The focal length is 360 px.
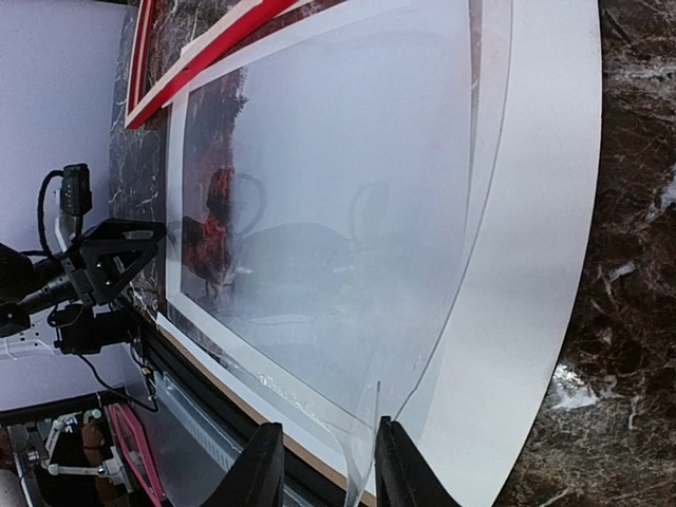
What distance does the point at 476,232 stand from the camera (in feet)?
0.461

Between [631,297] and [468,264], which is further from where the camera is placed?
[468,264]

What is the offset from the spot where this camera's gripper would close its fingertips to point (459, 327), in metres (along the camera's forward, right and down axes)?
(0.056, 0.057, -0.020)

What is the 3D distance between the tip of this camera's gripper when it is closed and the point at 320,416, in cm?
13.8

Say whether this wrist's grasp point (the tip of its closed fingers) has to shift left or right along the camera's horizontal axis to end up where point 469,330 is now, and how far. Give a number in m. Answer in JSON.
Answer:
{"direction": "right", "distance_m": 0.061}

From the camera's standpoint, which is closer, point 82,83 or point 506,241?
point 506,241

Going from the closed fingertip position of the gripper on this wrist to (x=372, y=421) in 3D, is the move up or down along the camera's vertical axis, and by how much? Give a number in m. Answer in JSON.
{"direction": "down", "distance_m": 0.042}

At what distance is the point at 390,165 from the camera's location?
0.553 ft

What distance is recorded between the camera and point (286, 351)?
24.1cm

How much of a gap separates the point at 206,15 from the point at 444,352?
1.259 feet

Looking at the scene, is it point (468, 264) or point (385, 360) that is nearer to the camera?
point (468, 264)

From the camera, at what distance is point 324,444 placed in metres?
0.221

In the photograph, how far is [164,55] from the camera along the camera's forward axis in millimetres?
404

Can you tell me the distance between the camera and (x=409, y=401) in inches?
6.68

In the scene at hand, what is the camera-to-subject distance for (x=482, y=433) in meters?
0.142

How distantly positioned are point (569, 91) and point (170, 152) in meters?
0.387

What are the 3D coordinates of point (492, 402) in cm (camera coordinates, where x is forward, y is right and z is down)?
(13.8, 7.2, 6.5)

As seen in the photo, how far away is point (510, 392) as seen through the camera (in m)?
0.132

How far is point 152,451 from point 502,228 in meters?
0.851

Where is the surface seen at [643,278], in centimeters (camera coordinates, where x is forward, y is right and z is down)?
(9.6, 11.4, 0.9)

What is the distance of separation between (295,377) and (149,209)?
0.349 meters

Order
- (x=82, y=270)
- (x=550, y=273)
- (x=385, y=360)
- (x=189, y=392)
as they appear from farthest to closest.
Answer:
1. (x=189, y=392)
2. (x=82, y=270)
3. (x=385, y=360)
4. (x=550, y=273)

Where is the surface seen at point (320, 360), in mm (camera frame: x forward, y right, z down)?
(216, -5, 66)

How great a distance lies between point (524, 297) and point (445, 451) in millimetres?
88

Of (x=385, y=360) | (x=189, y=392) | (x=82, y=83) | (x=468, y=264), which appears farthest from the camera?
(x=82, y=83)

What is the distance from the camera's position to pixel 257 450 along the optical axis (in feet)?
0.249
